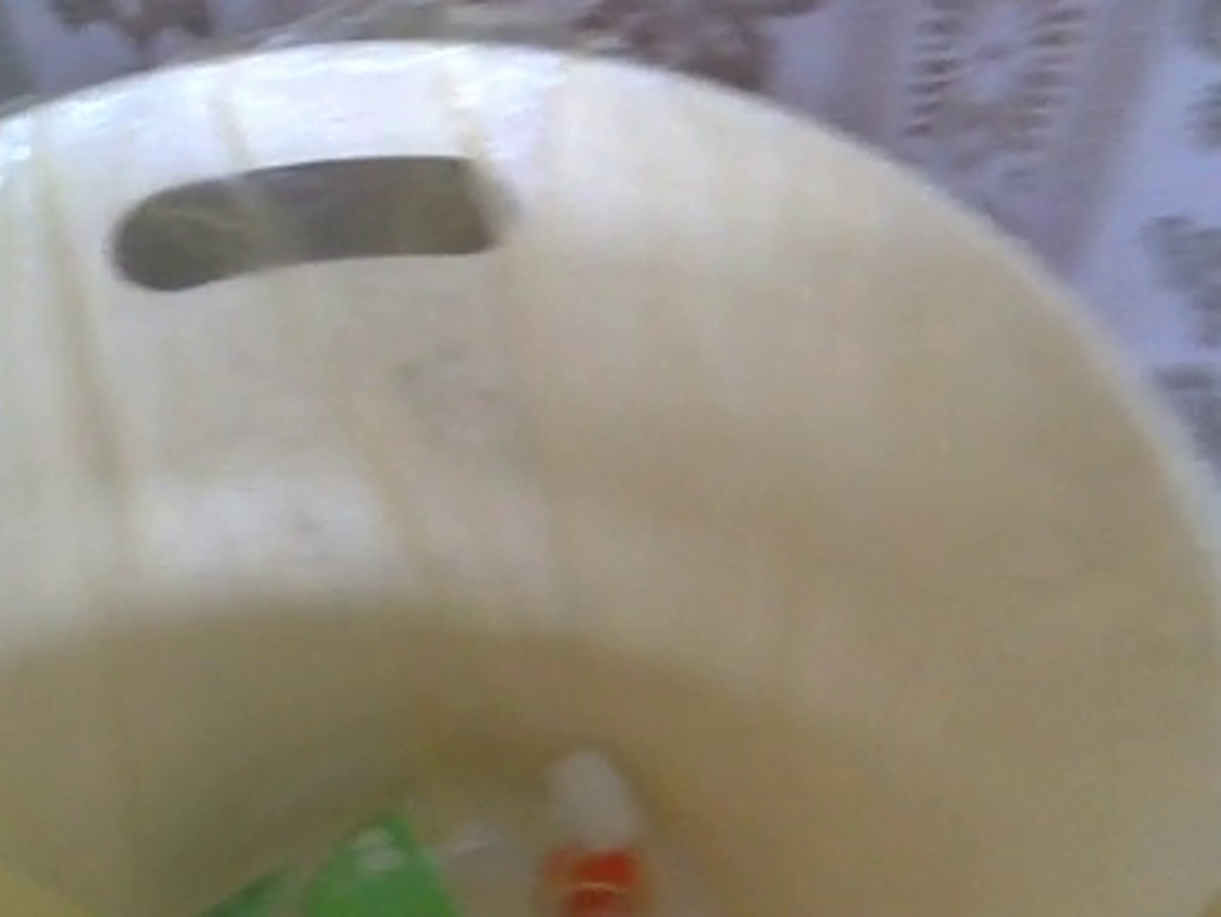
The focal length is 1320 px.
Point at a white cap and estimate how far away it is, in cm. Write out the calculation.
Position in the image: (593, 800)
Edges: (566, 755), (618, 846)
Span in pixels = sqrt((618 - 566)^2 + (846 - 755)^2) = 105 px
Actual span ≈ 3.4 cm
Depth = focal length * actual span / span in pixels = 1320 * 3.4 / 105 = 42.7 cm
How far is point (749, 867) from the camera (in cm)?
39.3
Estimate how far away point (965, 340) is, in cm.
22.6
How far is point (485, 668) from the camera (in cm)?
40.3
